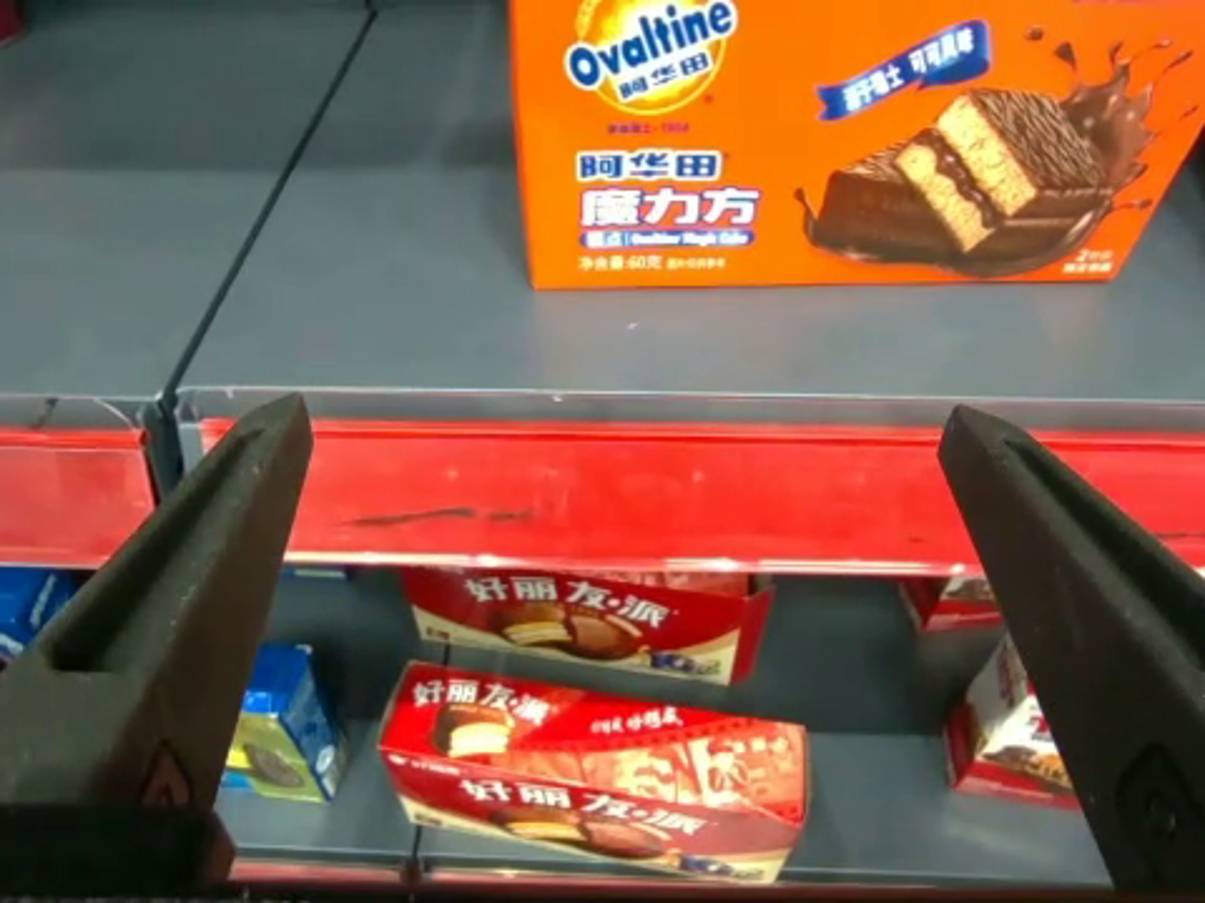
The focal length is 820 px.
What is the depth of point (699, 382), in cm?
22.3
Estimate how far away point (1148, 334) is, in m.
0.232
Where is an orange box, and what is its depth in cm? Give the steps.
Pixel: (879, 139)
Edges: (518, 145), (1191, 145)
Apparent span = 1191 - 518 = 673 px
Physical span ~ 17.6 cm
Distance = focal length * physical span / apparent span = 820 * 17.6 / 673 = 21.4 cm
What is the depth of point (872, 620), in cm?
63.1
